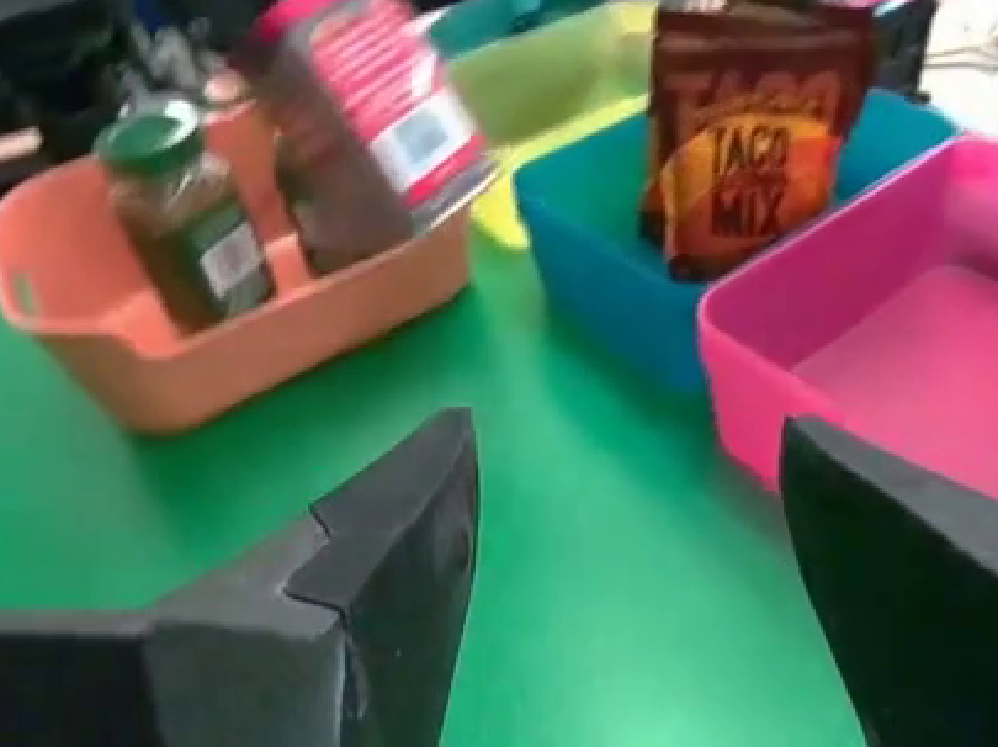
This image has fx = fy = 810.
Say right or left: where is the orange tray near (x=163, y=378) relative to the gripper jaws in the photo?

left

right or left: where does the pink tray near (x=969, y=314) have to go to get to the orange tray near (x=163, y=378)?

left

